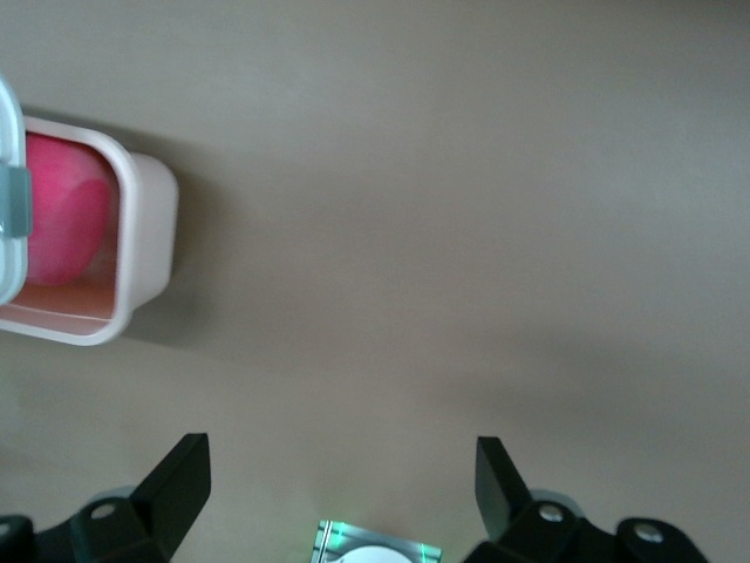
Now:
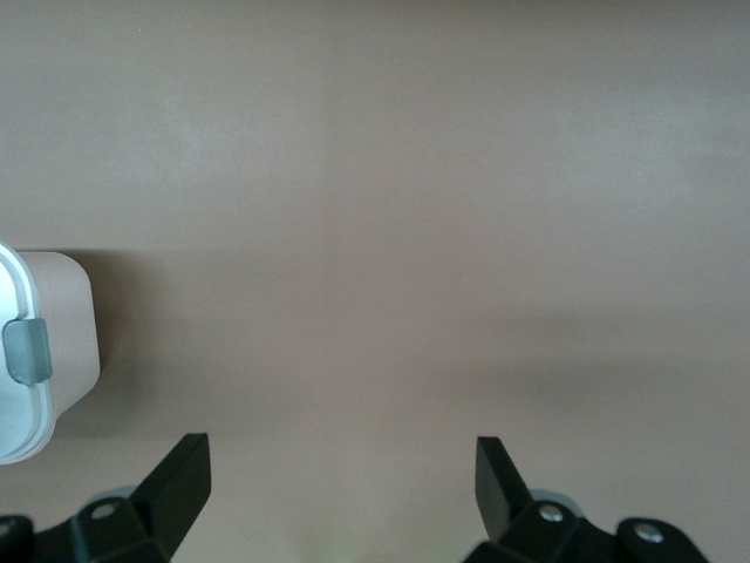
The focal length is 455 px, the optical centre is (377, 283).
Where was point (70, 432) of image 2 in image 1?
[129, 332]
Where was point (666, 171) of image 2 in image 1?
out of view
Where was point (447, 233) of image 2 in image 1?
[536, 219]
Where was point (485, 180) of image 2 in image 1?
[589, 173]
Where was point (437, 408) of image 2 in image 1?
[483, 389]
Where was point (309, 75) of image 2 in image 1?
[436, 28]
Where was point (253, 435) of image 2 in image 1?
[299, 375]
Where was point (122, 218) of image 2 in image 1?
[219, 137]
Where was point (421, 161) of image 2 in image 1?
[528, 140]
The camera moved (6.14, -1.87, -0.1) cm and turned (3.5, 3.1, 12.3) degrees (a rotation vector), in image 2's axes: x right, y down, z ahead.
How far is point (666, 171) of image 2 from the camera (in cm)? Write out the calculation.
Same point in image 1: out of view, so can't triangulate
Depth ~ 57.7 cm
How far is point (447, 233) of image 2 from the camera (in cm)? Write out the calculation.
Same point in image 1: (536, 219)
Lens distortion: small
Corrected for the turn = (536, 219) rotated by (-3.5, -3.1, -12.3) degrees = (494, 219)
Disparity in x = 494 - 447 = 47 px
Pixels from centre = 494 - 377 = 117 px
Depth = (focal length * move right - pixels from centre * move ahead) / disparity = (455 * 6.14 - 117 * (-0.1)) / 47 = (2793.7 - (-11.7)) / 47 = 2805.4 / 47 = 59.7 cm
